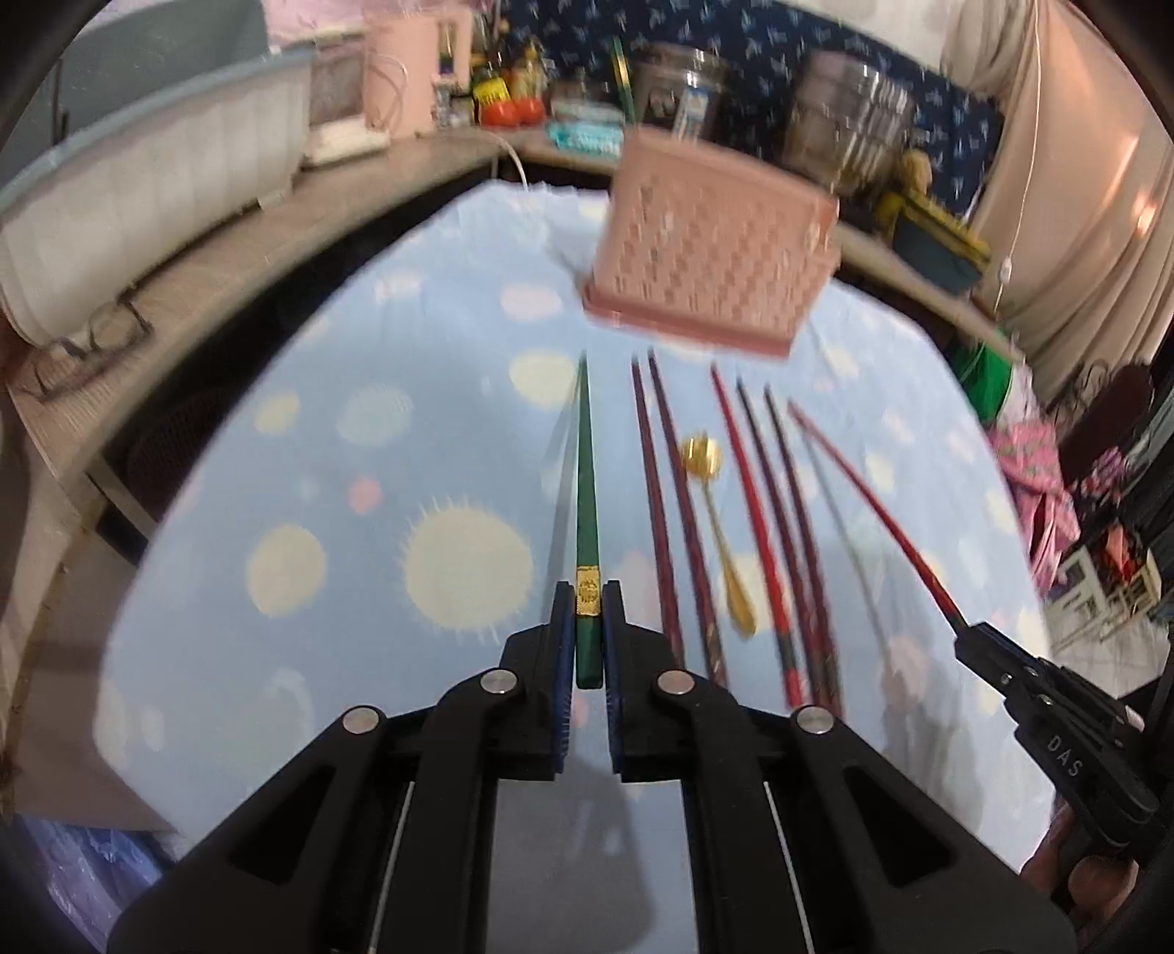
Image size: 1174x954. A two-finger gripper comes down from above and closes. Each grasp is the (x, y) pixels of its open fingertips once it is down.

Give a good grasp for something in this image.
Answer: [[696, 487], [706, 434]]

